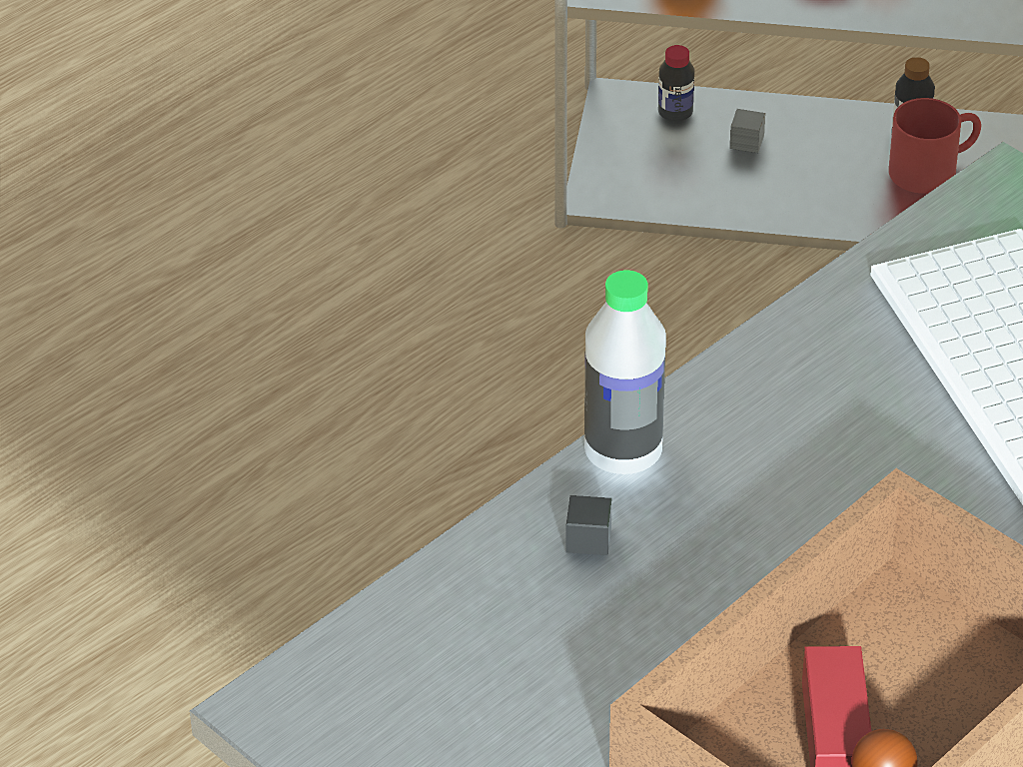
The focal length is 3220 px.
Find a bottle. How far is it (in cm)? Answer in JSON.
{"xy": [624, 379], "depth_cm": 230.9}
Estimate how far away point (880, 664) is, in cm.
223.4
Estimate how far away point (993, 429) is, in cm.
238.6
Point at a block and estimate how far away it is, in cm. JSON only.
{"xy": [588, 525], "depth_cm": 229.6}
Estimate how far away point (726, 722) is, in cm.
219.8
